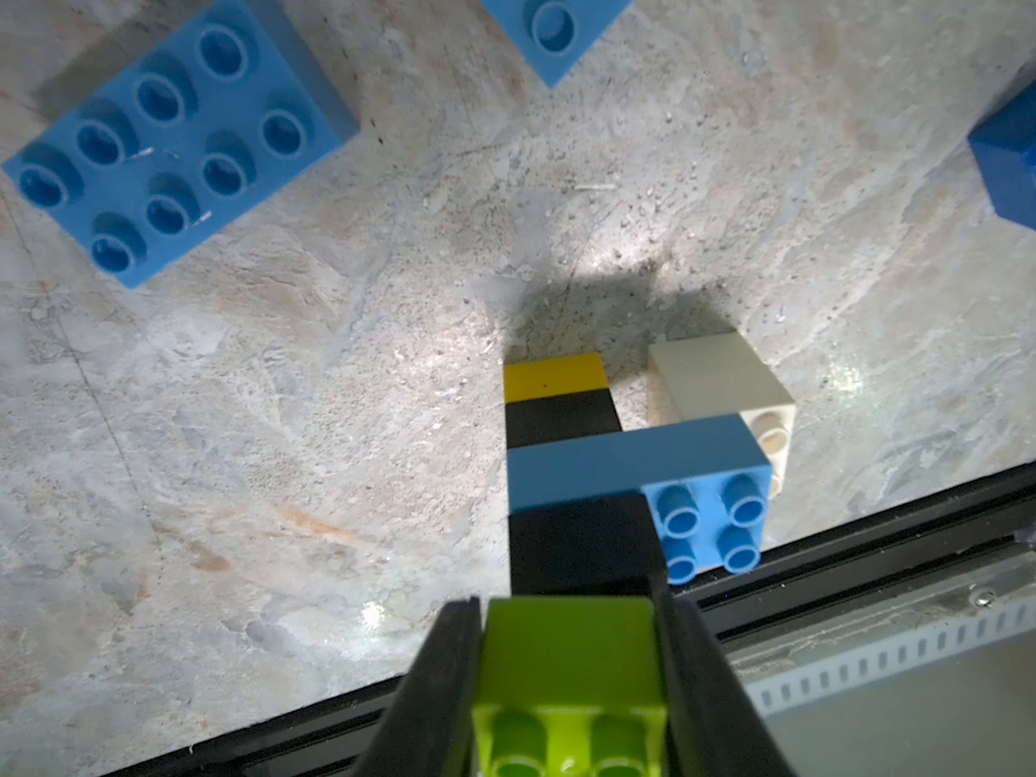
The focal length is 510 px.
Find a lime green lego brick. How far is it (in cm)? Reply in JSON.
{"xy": [571, 688], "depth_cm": 7.1}
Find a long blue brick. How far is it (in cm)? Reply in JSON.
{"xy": [204, 127], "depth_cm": 10.7}
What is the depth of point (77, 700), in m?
0.22
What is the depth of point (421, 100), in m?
0.13
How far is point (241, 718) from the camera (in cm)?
23.6
